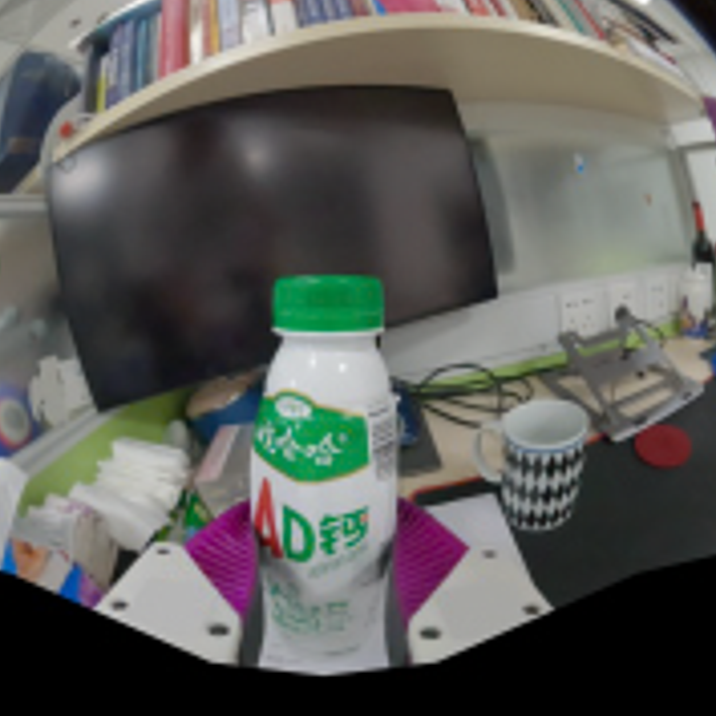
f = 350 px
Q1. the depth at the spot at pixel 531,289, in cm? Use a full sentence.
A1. Measured from the camera, the spot at pixel 531,289 is 57.7 cm away.

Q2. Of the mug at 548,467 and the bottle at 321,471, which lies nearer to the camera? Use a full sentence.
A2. Of the bottle at 321,471 and the mug at 548,467, the one nearer the lens is the bottle.

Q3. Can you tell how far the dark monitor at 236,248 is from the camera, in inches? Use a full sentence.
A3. From the viewpoint of this photo, the dark monitor at 236,248 is 16.1 in away.

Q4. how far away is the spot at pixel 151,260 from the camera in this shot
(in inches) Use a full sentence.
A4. The depth of the spot at pixel 151,260 is 14.8 in.

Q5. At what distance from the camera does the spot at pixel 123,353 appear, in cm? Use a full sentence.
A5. The spot at pixel 123,353 lies at roughly 38.8 cm from the camera.

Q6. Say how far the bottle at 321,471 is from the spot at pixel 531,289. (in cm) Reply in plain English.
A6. Straight-line distance, the bottle at 321,471 to the spot at pixel 531,289: 60.4 cm.

